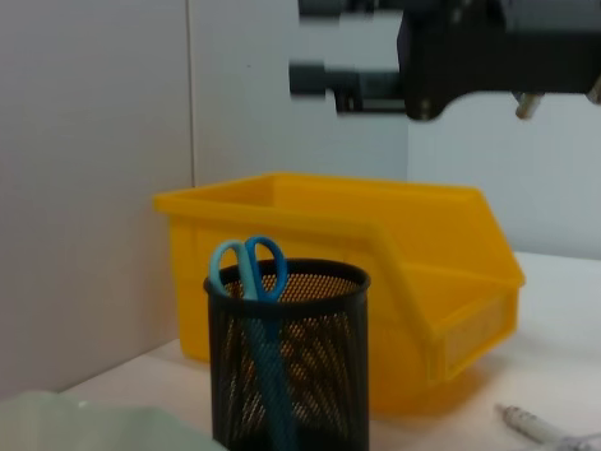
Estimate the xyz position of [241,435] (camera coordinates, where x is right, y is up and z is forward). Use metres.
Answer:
(-0.028, -0.099, 0.370)

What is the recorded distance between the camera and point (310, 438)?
36.7 centimetres

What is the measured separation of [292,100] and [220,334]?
38.7 centimetres

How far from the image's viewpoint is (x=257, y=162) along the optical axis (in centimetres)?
67.9

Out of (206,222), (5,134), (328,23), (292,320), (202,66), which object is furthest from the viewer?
(328,23)

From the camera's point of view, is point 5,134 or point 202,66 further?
point 202,66

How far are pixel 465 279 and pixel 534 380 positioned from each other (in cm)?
8.0

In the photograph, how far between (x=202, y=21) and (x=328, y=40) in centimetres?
19.2

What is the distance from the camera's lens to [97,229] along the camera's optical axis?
0.53m

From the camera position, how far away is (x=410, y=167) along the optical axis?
0.94 metres

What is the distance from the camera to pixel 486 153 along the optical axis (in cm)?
88.9

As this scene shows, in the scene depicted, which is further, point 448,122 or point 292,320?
point 448,122

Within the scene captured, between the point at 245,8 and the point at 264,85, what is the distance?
70mm

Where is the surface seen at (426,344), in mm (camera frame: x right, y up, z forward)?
(70, -66, 437)

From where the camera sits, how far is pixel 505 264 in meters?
0.54

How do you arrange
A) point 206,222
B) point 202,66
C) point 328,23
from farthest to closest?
point 328,23 > point 202,66 > point 206,222

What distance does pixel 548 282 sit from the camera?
29.80 inches

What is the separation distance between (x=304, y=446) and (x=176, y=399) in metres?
0.16

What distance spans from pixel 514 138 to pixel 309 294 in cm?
52.1

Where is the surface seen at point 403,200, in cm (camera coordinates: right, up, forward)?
(7.6, 1.8, 57.1)

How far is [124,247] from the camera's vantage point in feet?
1.82

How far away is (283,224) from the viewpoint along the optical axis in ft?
1.57
